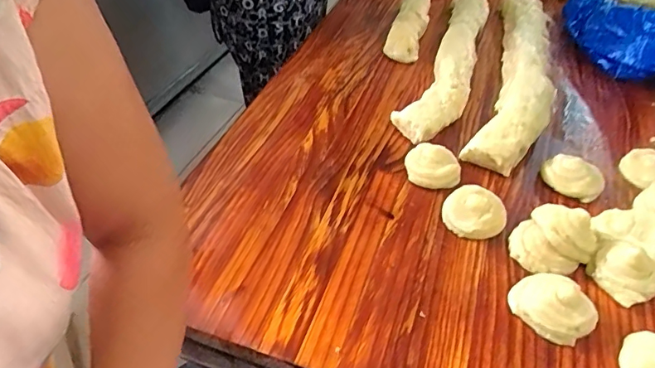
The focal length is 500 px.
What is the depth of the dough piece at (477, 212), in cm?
65.6
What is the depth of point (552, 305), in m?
0.532
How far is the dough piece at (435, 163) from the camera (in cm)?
72.1
